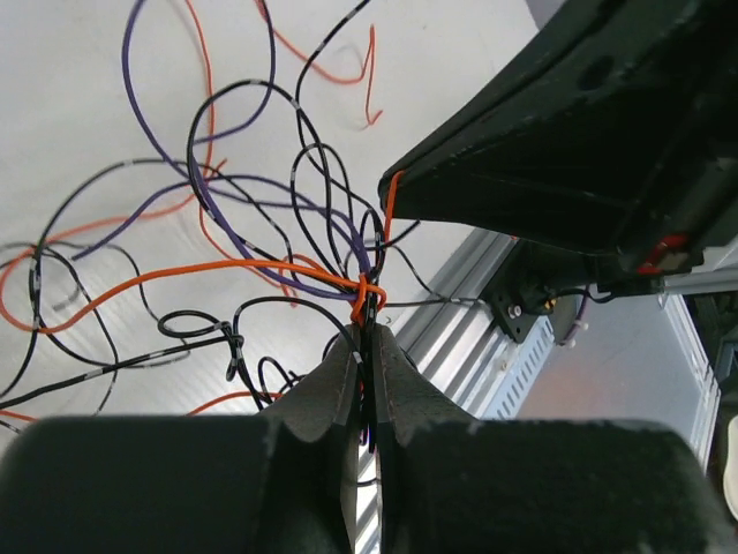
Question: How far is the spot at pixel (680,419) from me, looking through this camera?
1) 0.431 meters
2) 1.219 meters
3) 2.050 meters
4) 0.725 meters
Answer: 4) 0.725 meters

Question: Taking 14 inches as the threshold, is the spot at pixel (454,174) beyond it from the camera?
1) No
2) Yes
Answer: 1) No

